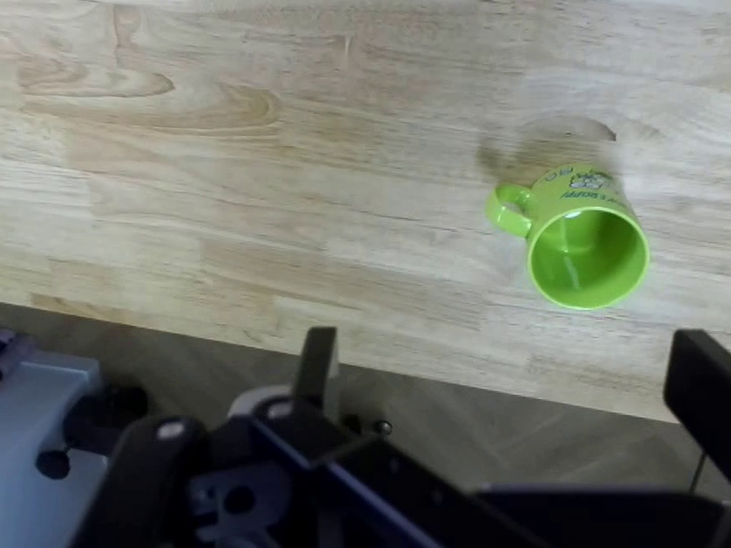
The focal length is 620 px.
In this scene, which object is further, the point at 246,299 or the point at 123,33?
the point at 246,299

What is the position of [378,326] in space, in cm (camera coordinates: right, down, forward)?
(1.3, 5.3, 61.9)

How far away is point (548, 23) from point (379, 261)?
24.8 centimetres

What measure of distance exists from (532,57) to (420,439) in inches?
51.45

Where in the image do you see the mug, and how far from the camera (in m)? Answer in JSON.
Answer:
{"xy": [588, 253], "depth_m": 0.518}

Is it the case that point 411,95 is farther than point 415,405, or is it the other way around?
point 415,405

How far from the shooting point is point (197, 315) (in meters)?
0.66

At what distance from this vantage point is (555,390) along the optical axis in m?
0.62

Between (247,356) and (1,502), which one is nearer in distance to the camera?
(1,502)

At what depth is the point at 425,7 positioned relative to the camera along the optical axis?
1.531 feet

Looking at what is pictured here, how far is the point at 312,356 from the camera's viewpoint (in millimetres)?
137

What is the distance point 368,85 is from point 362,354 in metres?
0.28

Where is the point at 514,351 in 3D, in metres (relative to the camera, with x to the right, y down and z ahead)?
(0.147, 0.077, 0.604)

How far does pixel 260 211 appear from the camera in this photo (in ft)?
1.91

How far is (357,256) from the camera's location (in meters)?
0.58

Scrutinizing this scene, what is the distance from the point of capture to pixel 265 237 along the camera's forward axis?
59.3cm

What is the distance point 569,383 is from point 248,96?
1.344 feet

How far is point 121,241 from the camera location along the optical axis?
0.63 m
